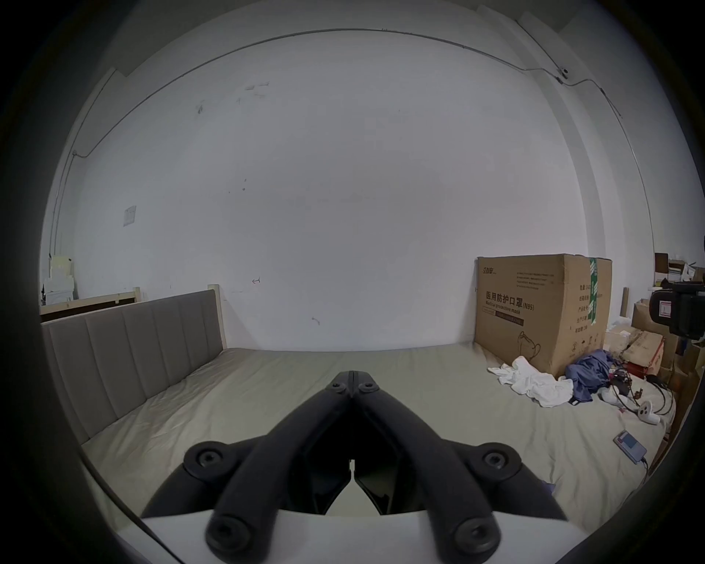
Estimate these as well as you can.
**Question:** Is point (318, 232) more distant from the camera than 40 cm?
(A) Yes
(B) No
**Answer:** A

